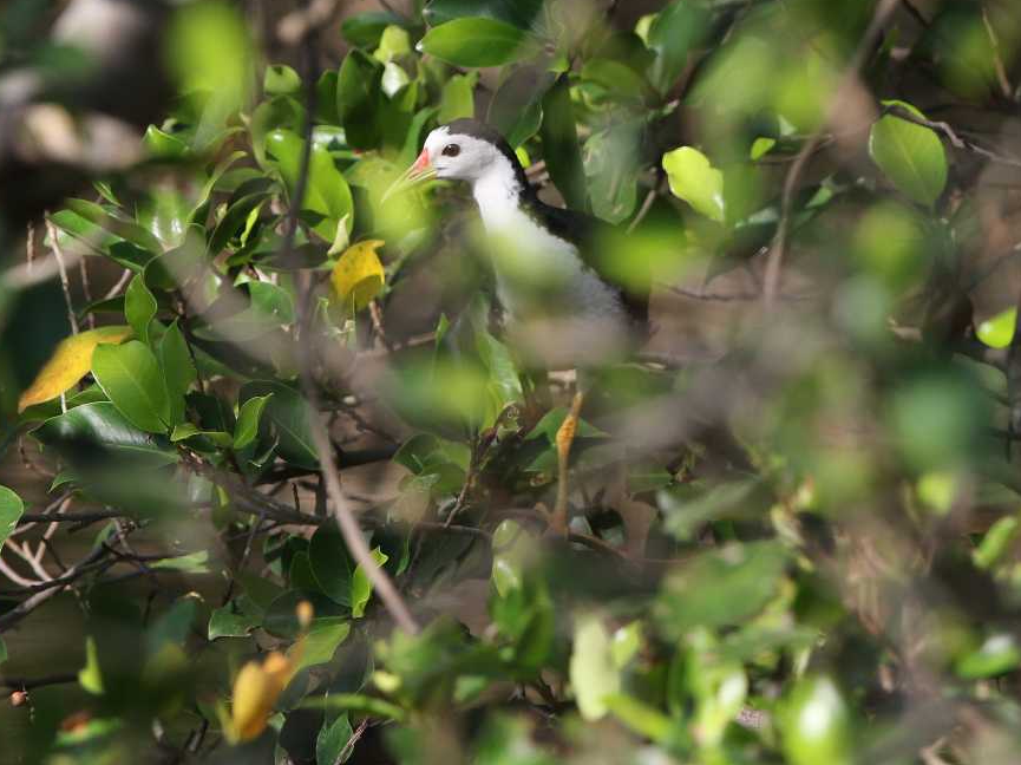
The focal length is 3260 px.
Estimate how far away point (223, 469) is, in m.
2.623
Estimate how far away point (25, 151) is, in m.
1.741
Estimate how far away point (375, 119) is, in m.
2.602
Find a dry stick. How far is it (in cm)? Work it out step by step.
Location: (309, 379)
Opposite edges: (303, 46), (405, 631)
Span in pixels = √((405 − 303)² + (631 − 46)²) = 594 px
Physical span ≈ 36.5 cm
Depth = focal length × physical span ÷ span in pixels = 3260 × 36.5 ÷ 594 = 200.3 cm
